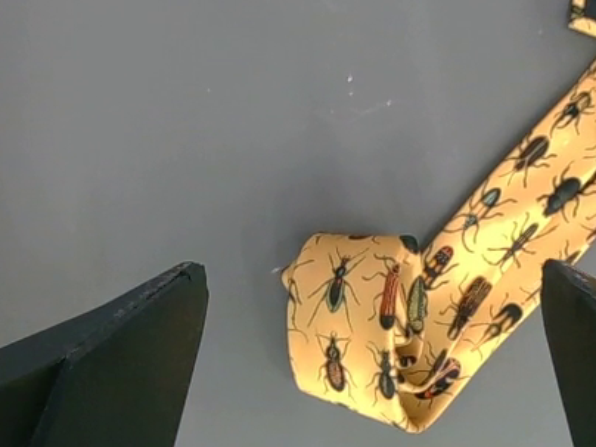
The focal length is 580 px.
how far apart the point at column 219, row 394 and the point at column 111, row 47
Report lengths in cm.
It's about 15.6 centimetres.
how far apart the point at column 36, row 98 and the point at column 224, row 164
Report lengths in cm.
It's about 8.2 centimetres.
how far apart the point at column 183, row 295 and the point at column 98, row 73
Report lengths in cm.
It's about 15.4 centimetres.
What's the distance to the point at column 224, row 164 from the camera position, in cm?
I'd estimate 25.7 centimetres.
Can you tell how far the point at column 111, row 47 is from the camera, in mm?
Roughly 255 millimetres.
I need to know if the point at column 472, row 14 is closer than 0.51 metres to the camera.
Yes.
